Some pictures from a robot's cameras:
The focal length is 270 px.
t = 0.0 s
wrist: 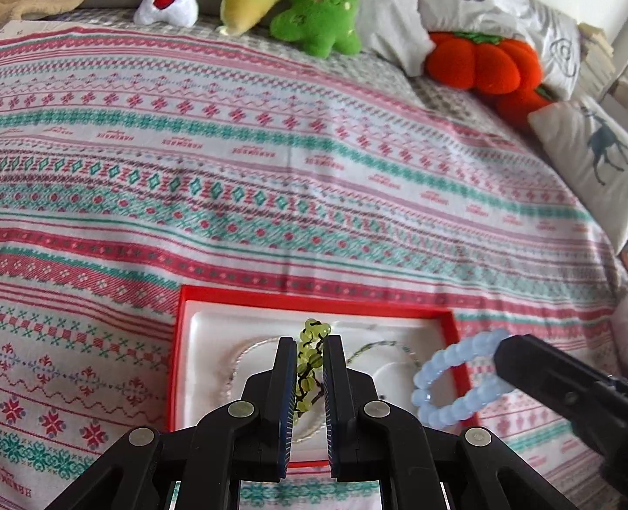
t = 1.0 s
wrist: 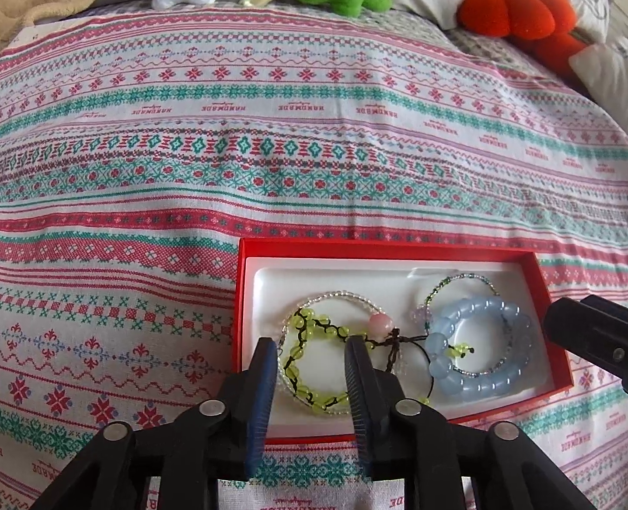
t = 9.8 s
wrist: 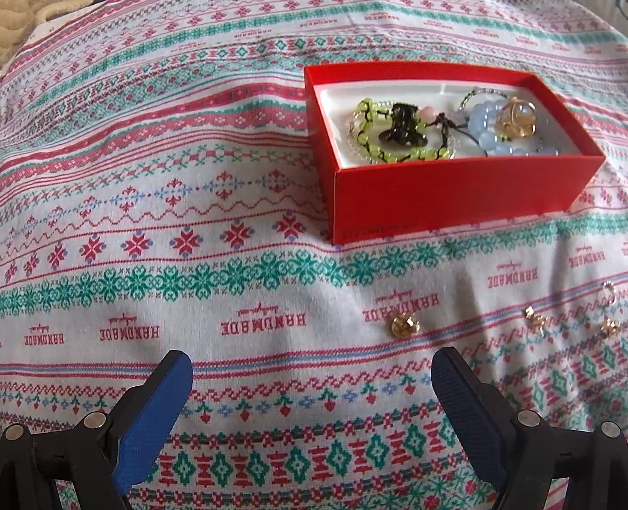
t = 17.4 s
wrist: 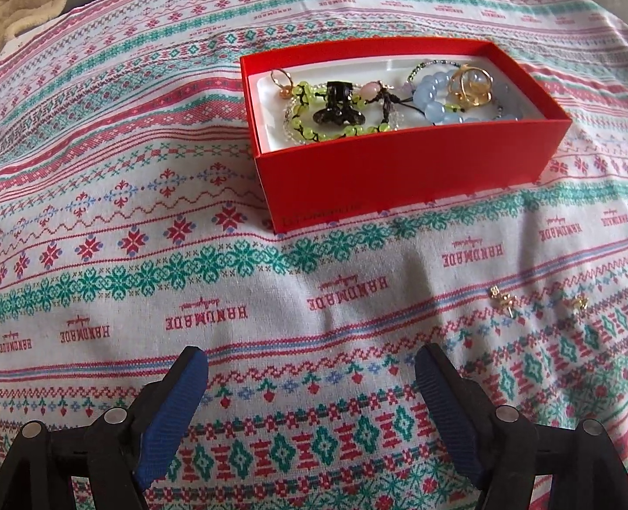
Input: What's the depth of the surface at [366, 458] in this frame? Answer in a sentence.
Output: From the lens, the surface at [366, 458] is about 4.5 inches away.
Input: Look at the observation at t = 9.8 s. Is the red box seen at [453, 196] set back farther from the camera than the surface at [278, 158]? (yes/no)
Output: No
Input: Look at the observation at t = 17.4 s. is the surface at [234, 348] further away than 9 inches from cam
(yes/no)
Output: No
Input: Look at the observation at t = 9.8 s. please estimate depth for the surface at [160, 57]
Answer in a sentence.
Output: The distance from the camera to the surface at [160, 57] comes out to 10.1 inches.
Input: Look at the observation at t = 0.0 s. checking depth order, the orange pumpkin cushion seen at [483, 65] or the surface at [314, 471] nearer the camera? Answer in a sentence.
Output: Between the orange pumpkin cushion seen at [483, 65] and the surface at [314, 471], the one closer to the camera is the surface at [314, 471].
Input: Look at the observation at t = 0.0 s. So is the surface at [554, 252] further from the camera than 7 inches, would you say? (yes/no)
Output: Yes
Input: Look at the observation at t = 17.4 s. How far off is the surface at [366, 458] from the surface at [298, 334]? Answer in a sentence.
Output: The surface at [298, 334] and the surface at [366, 458] are 2.5 inches apart.
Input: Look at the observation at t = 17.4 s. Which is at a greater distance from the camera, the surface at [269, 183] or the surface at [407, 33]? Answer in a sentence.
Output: Between the surface at [269, 183] and the surface at [407, 33], the one lying at greater depth is the surface at [407, 33].
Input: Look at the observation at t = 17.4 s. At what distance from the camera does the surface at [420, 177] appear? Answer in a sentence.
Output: The range from the camera to the surface at [420, 177] is 6.1 inches.
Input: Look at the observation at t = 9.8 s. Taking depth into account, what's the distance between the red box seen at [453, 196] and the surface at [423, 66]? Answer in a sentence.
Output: As the crow flies, the red box seen at [453, 196] to the surface at [423, 66] is 3.9 inches.
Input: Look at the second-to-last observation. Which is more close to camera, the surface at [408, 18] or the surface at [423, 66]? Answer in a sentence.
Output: Between the surface at [408, 18] and the surface at [423, 66], the lens is nearest to the surface at [423, 66].
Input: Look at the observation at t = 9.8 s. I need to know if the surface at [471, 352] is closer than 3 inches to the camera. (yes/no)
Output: No
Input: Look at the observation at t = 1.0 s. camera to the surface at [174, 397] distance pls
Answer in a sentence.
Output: Looking through the camera, the surface at [174, 397] is about 5.7 inches away.
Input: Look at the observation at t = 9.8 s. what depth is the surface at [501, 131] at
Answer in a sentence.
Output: The surface at [501, 131] lies at roughly 6.6 inches from the camera.
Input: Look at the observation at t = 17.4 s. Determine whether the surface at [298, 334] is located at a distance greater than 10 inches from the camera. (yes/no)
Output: No
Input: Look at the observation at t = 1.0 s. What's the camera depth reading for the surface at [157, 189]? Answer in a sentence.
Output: The surface at [157, 189] has a depth from the camera of 7.9 inches.
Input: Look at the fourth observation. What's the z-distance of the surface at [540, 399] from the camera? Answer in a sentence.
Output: The estimated depth of the surface at [540, 399] from the camera is 4.6 inches.
